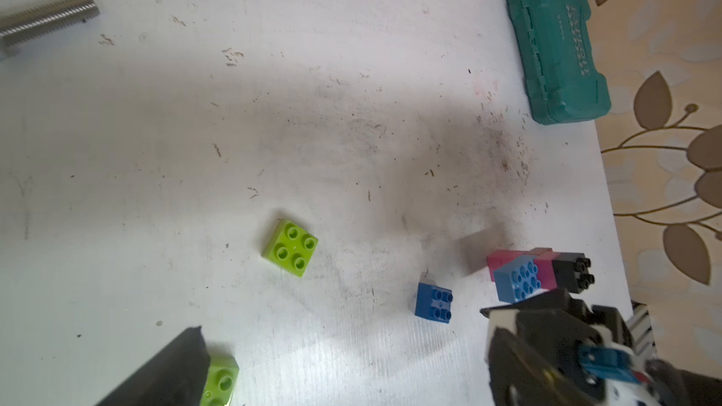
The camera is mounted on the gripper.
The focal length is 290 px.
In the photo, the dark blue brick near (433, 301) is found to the right of the gripper.
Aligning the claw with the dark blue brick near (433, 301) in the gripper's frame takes 0.087 m to the right and 0.144 m down.
